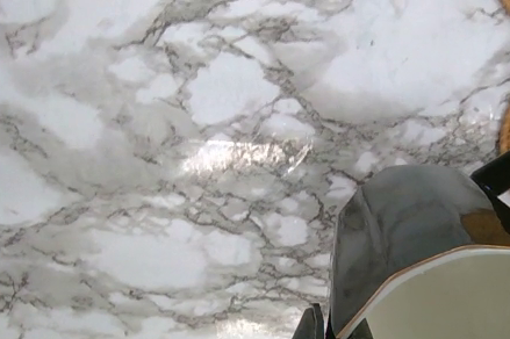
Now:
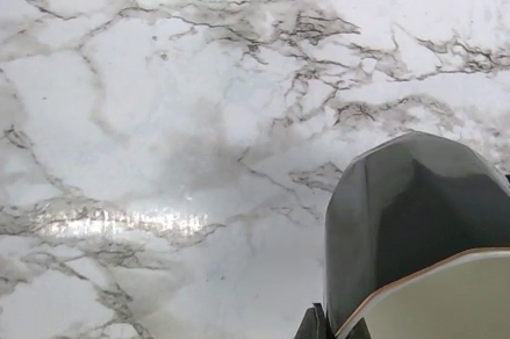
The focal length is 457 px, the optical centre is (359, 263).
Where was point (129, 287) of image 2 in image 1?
[289, 61]
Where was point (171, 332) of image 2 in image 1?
[331, 103]
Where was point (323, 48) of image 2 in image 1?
out of view
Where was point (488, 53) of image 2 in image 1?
out of view
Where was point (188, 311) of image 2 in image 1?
[344, 81]
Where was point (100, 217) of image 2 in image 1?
out of view
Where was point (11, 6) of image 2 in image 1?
out of view
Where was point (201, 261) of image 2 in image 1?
[350, 28]
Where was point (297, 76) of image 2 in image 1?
out of view
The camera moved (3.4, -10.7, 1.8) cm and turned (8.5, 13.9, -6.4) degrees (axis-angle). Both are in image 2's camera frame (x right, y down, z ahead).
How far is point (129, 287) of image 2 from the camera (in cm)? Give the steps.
In image 1: (289, 61)
Lens distortion: small
Corrected for the turn = (289, 61) rotated by (-8.5, -13.9, 6.4) degrees = (196, 115)
Disparity in y = 115 − 287 = -172 px
Pixels from centre = 115 − 263 = -148 px
Depth = (focal length × move down − pixels from centre × move ahead) / disparity = (457 × (-10.7) − (-148) × 1.8) / (-172) = (-4889.9 − (-266.4)) / (-172) = -4623.5 / (-172) = 26.9 cm
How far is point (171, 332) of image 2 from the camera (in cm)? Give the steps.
In image 1: (331, 103)
Lens distortion: small
Corrected for the turn = (331, 103) rotated by (-8.5, -13.9, 6.4) degrees = (234, 163)
Disparity in y = 163 − 332 = -169 px
Pixels from centre = 163 − 263 = -100 px
Depth = (focal length × move down − pixels from centre × move ahead) / disparity = (457 × (-10.7) − (-100) × 1.8) / (-169) = (-4889.9 − (-180)) / (-169) = -4709.9 / (-169) = 27.9 cm
